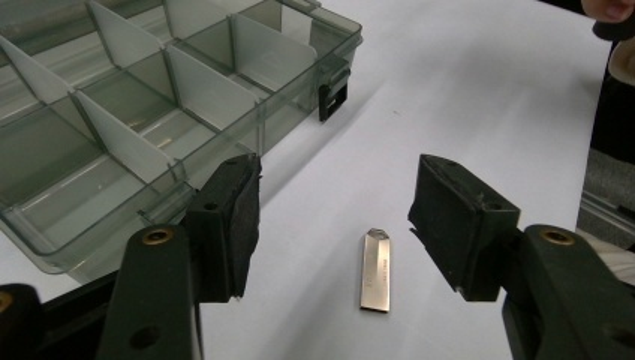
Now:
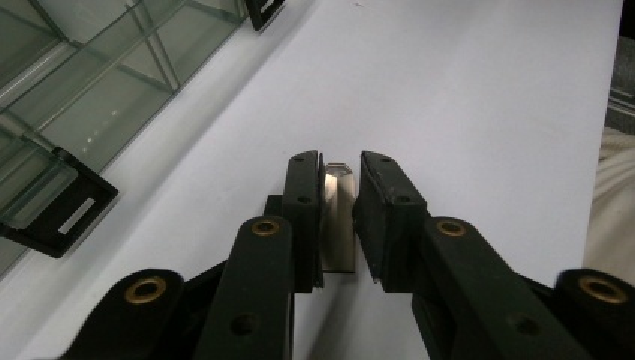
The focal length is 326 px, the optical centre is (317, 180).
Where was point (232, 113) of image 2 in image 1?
[299, 180]
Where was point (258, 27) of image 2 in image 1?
[323, 119]
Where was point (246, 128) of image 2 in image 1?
[309, 193]
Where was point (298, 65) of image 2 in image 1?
[350, 151]
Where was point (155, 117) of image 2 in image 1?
hidden
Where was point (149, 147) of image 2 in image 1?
hidden
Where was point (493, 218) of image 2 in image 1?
hidden
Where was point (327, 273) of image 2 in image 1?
[365, 312]
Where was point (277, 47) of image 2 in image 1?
[335, 135]
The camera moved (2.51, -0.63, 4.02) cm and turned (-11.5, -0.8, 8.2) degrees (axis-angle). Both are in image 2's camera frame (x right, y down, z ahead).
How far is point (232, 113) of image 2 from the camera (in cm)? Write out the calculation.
Same point in image 1: (299, 180)
Lens distortion: small
Corrected for the turn = (299, 180) rotated by (11.5, 0.8, -8.2) degrees = (299, 116)
Disparity in x = 299 - 232 = 67 px
Pixels from centre = 299 - 317 = -18 px
Depth = (focal length * move right - pixels from centre * move ahead) / disparity = (326 * 2.51 - (-18) * 4.02) / 67 = (818.26 - (-72.36)) / 67 = 890.62 / 67 = 13.3 cm
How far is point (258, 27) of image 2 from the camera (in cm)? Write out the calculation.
Same point in image 1: (323, 119)
Lens distortion: small
Corrected for the turn = (323, 119) rotated by (11.5, 0.8, -8.2) degrees = (314, 47)
Disparity in x = 314 - 258 = 56 px
Pixels from centre = 314 - 317 = -3 px
Depth = (focal length * move right - pixels from centre * move ahead) / disparity = (326 * 2.51 - (-3) * 4.02) / 56 = (818.26 - (-12.06)) / 56 = 830.32 / 56 = 14.8 cm
